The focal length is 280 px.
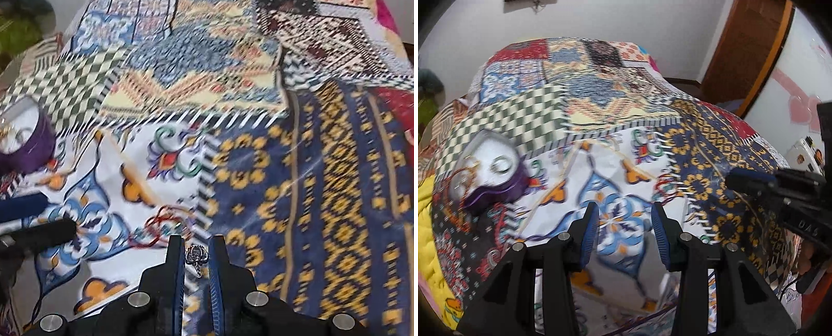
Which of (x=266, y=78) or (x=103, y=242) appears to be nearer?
(x=103, y=242)

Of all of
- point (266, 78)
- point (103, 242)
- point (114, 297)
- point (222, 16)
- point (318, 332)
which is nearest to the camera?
point (318, 332)

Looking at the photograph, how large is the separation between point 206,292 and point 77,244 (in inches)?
3.99

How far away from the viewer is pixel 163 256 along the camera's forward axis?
0.590 feet

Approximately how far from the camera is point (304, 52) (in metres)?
0.44

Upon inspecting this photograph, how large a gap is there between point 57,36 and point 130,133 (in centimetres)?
92.3

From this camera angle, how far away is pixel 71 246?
0.610ft

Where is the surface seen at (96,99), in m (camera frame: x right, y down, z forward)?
(-0.107, -0.068, 0.256)

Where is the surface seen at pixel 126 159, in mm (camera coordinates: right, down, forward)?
(-63, -7, 215)

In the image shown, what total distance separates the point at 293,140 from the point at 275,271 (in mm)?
95

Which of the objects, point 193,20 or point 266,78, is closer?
point 266,78

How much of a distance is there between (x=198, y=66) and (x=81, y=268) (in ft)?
0.74

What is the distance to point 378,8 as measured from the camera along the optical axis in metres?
0.50

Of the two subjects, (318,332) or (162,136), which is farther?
(162,136)

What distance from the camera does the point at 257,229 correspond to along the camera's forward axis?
0.607 feet

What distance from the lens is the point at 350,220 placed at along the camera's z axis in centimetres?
13.9

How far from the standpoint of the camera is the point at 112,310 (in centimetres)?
7.1

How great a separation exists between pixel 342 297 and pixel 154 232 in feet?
0.43

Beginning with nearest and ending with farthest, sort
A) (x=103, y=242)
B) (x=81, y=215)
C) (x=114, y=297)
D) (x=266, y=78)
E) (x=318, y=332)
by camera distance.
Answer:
1. (x=318, y=332)
2. (x=114, y=297)
3. (x=103, y=242)
4. (x=81, y=215)
5. (x=266, y=78)

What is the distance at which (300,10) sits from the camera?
499mm

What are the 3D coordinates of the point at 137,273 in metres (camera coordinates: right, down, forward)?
(-0.045, 0.069, 0.171)

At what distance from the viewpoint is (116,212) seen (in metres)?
0.21

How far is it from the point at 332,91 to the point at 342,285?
0.542 feet
